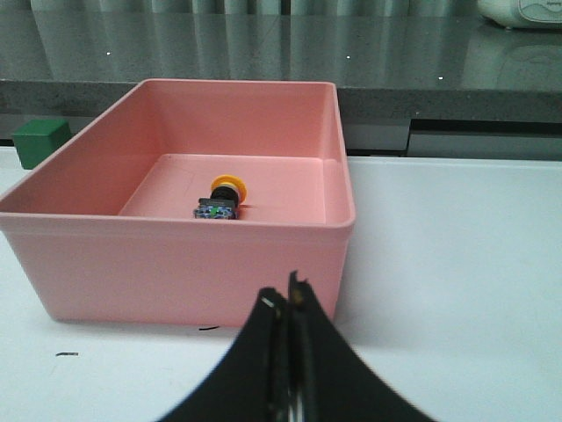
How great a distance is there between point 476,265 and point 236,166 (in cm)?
30.2

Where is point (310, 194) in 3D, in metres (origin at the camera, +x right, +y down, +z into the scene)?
(0.037, -0.007, 0.496)

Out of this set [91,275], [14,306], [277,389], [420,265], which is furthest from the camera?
[420,265]

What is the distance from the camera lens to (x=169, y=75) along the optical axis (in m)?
0.592

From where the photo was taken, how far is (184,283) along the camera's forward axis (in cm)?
30.1

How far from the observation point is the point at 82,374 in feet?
0.965

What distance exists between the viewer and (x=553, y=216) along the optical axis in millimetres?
462

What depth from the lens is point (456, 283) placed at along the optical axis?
37.3cm

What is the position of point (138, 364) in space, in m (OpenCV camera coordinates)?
(-0.097, 0.113, 0.301)

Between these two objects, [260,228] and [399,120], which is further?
[399,120]

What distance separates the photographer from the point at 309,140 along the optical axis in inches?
22.18

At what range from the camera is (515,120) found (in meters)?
0.546

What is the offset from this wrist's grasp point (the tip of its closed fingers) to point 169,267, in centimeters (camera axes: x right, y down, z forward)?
(-7.7, 1.3, 17.7)

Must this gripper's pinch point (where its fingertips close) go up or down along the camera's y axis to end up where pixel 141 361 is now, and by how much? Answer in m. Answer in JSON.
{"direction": "down", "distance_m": 0.080}

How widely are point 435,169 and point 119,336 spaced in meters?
0.421

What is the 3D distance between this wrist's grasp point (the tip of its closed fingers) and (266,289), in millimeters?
13

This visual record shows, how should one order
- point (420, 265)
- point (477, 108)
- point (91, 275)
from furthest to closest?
1. point (477, 108)
2. point (420, 265)
3. point (91, 275)

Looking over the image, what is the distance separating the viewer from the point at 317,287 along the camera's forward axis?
0.298 metres

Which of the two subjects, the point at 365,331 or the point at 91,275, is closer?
the point at 91,275

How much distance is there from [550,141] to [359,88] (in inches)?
10.32

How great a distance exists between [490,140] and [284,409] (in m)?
0.576

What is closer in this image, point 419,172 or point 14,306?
point 14,306

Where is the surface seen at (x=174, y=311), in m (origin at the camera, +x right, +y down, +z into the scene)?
(-0.076, 0.081, 0.319)

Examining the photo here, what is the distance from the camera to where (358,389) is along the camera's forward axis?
6.8cm

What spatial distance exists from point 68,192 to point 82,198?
2.2 cm

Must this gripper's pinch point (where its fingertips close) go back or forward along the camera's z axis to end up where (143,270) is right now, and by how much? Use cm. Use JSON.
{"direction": "forward", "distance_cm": 18.0}

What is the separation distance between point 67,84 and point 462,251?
1.682 ft
